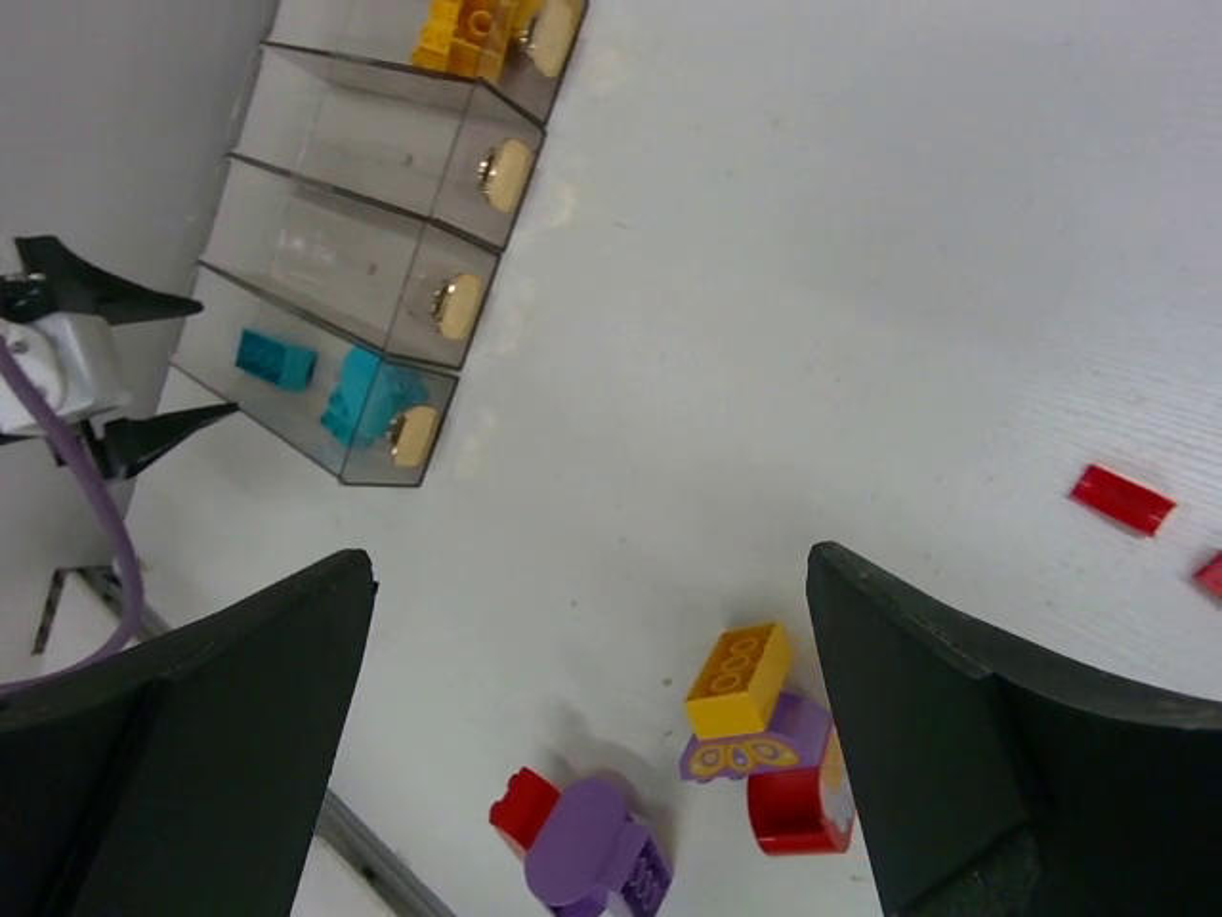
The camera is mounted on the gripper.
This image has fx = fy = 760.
Operator: In a frame centered on the yellow brick at <732, 702> with image x pointing right, is the x coordinate of the dark red plastic brick at <1131, 505> positive or negative?
Robot: positive
Operator: Someone sees this photo directly on a screen. Which half, left or right, should they look at to find the dark red plastic brick at <1131, 505>?
Robot: right
